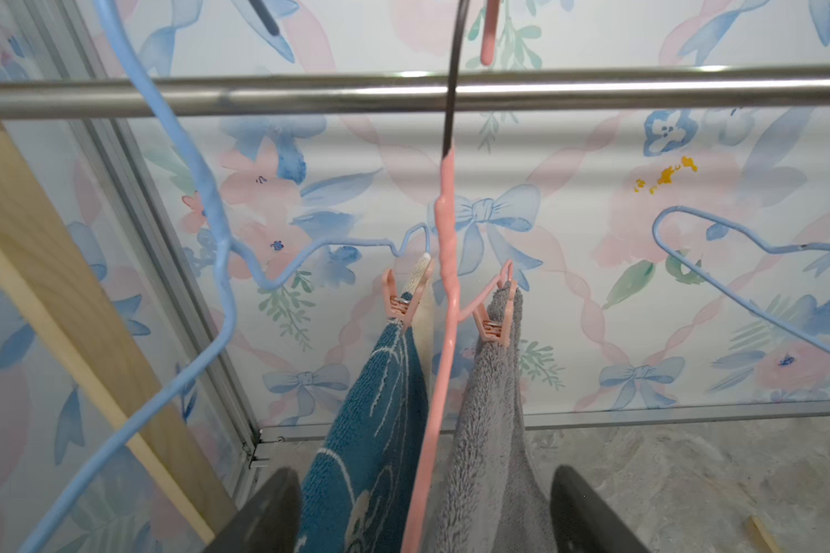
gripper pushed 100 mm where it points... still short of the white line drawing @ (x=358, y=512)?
no
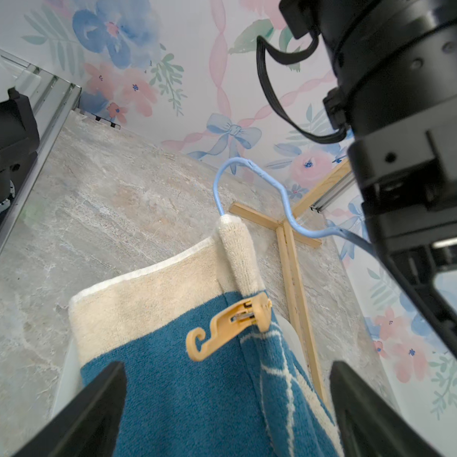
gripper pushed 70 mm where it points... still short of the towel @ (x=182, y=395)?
no
